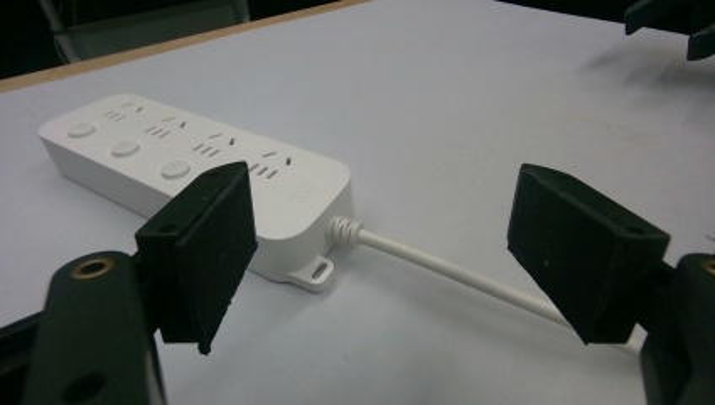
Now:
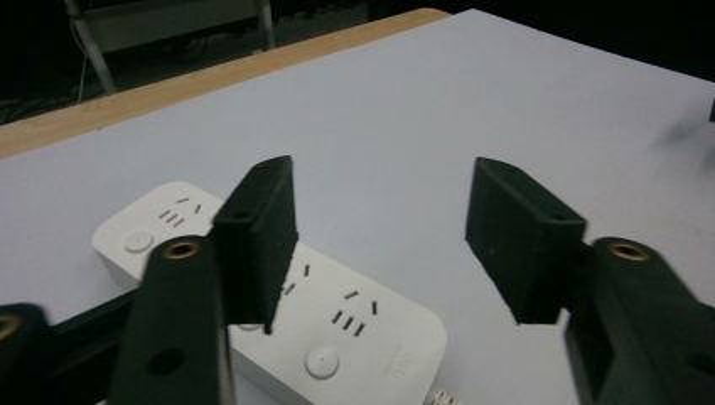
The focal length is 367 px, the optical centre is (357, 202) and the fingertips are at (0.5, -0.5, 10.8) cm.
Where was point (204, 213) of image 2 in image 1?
[145, 111]
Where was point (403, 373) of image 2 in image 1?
[306, 198]
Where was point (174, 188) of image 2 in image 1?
[120, 97]
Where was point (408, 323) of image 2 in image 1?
[317, 169]
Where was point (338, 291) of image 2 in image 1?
[257, 152]
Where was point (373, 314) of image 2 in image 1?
[286, 165]
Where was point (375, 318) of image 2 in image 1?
[287, 167]
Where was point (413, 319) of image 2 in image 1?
[322, 166]
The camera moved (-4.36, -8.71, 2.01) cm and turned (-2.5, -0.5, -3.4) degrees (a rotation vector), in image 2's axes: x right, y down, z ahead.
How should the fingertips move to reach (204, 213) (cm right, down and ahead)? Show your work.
In image 1: (145, 111)
Lens distortion: small
Without the rotation = (145, 111) rotated by (2.5, 0.5, 3.4) degrees = (153, 82)
Shift in y = 82 - 213 = -131 px
Pixels from centre = 82 - 202 = -120 px
Depth = (focal length × move down - pixels from centre × move ahead) / shift = (367 × (-8.71) - (-120) × 2.01) / (-131) = (-3196.57 - (-241.2)) / (-131) = -2955.37 / (-131) = 22.6 cm
Right of the camera = (x - centre x) × depth / focal length = (204 - 357) × 22.6 / 367 = -9.4 cm
Down from the camera = (y - centre y) × depth / focal length = (213 - 202) × 22.6 / 367 = 0.7 cm
From the fingertips = (right, down, depth) - fingertips = (-9.4, 0.7, 22.6) - (0.5, -0.5, 10.8) = (-9.9, 1.2, 11.8) cm
Would closing now pinch that exact spot? no
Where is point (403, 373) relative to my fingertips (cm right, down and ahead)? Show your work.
In image 1: (306, 198)
Lens distortion: small
Without the rotation = (306, 198) rotated by (2.5, 0.5, 3.4) degrees = (310, 179)
Shift in y = 179 - 373 = -194 px
Pixels from centre = 179 - 202 = -23 px
Depth = (focal length × move down - pixels from centre × move ahead) / shift = (367 × (-8.71) - (-23) × 2.01) / (-194) = (-3196.57 - (-46.23)) / (-194) = -3150.34 / (-194) = 16.2 cm
Right of the camera = (x - centre x) × depth / focal length = (403 - 357) × 16.2 / 367 = 2.0 cm
Down from the camera = (y - centre y) × depth / focal length = (373 - 202) × 16.2 / 367 = 7.5 cm
From the fingertips = (right, down, depth) - fingertips = (2.0, 7.5, 16.2) - (0.5, -0.5, 10.8) = (1.5, 8.0, 5.4) cm
Would closing now pinch that exact spot? no
